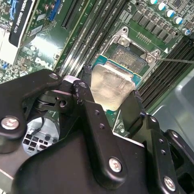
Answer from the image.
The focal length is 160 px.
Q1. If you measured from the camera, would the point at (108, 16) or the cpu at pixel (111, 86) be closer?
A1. cpu at pixel (111, 86)

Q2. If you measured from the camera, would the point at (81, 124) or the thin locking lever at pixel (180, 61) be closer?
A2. point at (81, 124)

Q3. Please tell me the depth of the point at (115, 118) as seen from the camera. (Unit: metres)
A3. 0.285

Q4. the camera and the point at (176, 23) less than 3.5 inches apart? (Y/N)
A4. N

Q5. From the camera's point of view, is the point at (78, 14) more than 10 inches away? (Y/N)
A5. N

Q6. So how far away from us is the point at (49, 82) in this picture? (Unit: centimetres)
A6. 9.6

